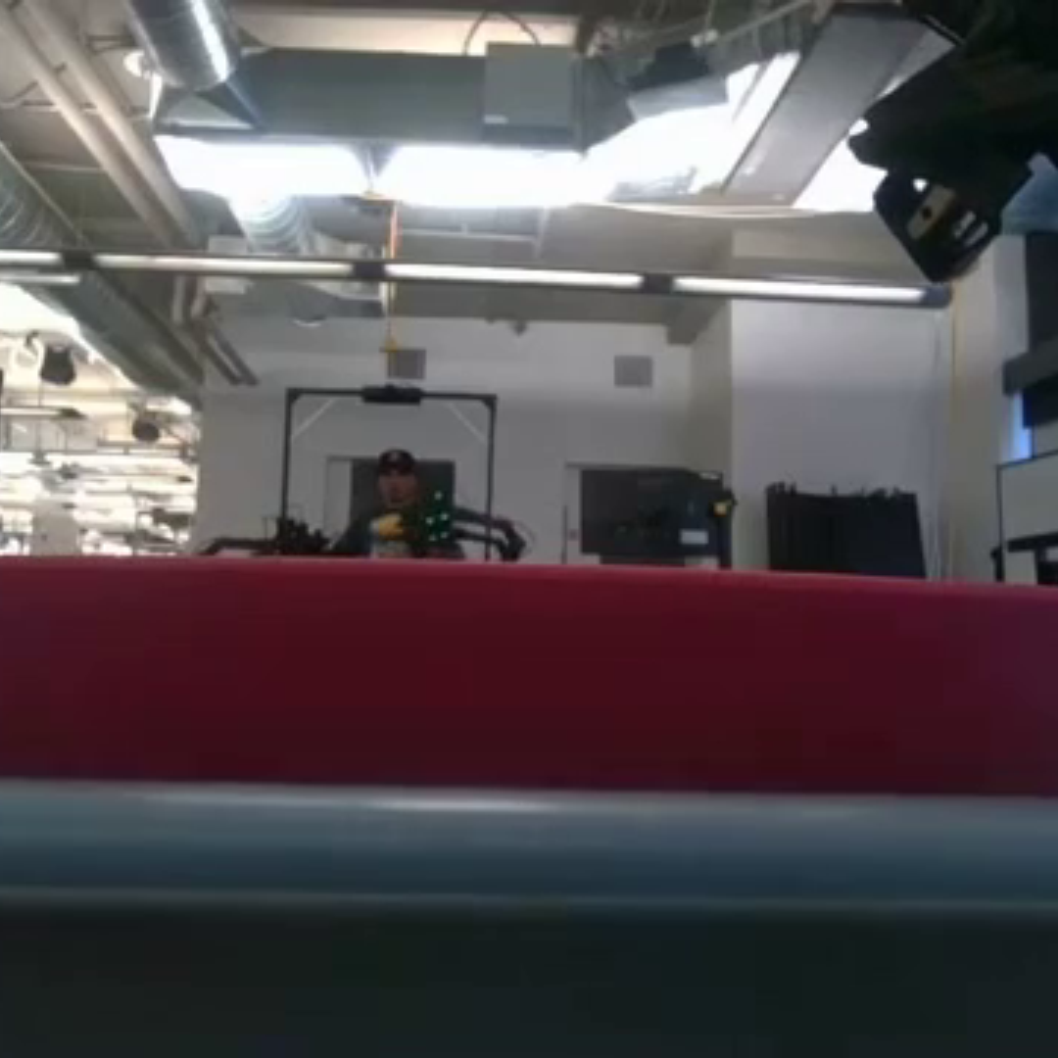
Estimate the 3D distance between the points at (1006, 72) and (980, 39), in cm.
1.5
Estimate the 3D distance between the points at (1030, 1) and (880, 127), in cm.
6.9
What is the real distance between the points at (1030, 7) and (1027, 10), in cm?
0.1
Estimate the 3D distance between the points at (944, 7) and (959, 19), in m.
0.008
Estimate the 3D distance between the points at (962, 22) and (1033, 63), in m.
0.07
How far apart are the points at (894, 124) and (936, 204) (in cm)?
10.6
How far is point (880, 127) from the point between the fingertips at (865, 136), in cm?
0.9
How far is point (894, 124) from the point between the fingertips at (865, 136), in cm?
1.2
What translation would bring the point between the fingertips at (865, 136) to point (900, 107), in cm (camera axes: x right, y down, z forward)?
0.9, -0.6, -0.9
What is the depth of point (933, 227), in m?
0.43
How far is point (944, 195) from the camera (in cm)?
41.5
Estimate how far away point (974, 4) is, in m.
0.39
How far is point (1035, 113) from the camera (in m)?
0.33
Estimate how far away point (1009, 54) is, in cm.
33.8
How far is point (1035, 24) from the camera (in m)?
0.34
